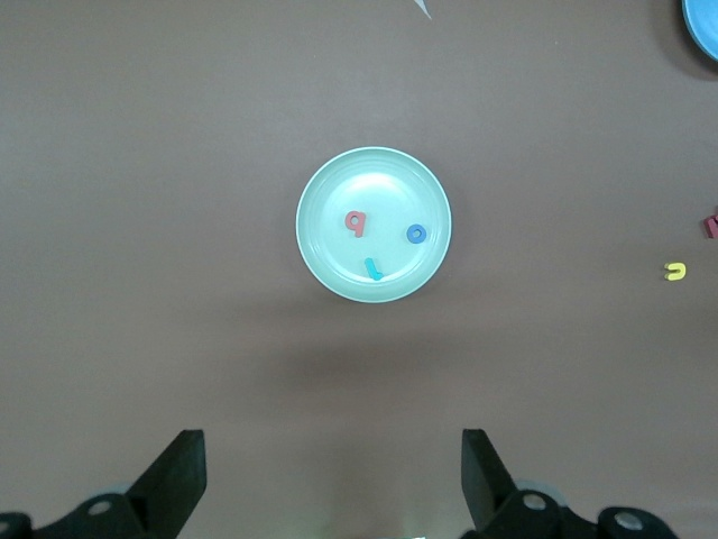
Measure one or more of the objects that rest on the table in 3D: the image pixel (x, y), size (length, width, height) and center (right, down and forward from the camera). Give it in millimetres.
1. blue plate: [374, 224]; [193, 191, 20]; [18, -55, 567] mm

